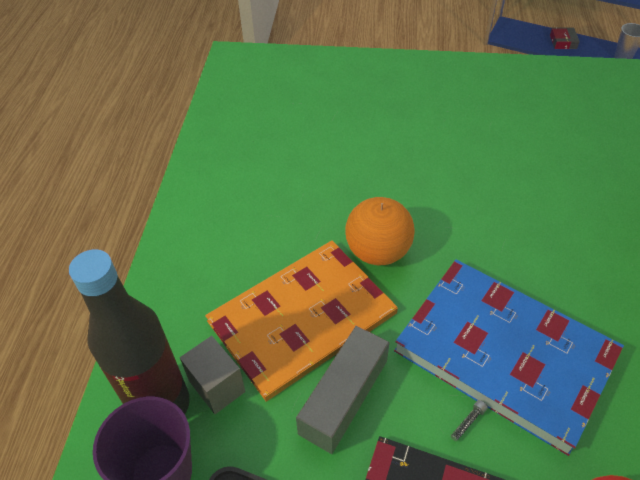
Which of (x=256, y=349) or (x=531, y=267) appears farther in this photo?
(x=531, y=267)

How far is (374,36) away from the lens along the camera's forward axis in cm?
213.1

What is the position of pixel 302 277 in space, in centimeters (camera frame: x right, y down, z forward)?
(-2.0, 4.3, 71.1)

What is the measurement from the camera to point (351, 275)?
2.333 feet

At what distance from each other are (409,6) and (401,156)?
158.7 centimetres

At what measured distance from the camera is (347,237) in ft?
2.33

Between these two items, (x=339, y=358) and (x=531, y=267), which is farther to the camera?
(x=531, y=267)

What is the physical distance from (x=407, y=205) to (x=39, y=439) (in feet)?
3.06

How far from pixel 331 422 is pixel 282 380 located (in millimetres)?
81

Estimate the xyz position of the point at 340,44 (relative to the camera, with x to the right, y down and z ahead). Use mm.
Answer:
(69, -659, 2105)

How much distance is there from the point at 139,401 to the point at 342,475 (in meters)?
0.20

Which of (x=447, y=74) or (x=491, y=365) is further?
(x=447, y=74)

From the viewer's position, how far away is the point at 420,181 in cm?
82.0

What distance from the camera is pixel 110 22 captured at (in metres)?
2.22

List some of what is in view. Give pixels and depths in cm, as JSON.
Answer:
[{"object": "bolt", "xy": [469, 419], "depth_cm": 60.3}, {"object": "block", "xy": [213, 374], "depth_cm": 59.4}]

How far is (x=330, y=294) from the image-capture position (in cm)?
69.5

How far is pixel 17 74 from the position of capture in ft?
6.68

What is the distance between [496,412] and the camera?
616mm
